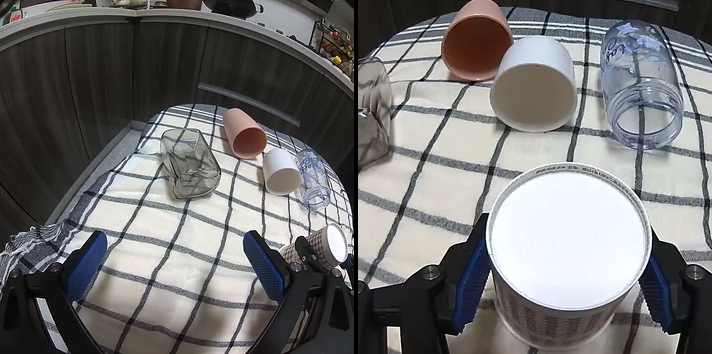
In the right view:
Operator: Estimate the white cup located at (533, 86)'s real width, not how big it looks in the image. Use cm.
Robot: 6.2 cm
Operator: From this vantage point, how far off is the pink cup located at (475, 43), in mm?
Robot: 271 mm
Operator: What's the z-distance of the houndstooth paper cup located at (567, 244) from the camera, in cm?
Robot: 7.9 cm
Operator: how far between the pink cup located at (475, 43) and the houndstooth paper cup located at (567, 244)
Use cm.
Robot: 25.7 cm
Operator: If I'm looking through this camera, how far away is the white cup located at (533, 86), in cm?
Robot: 19.8 cm
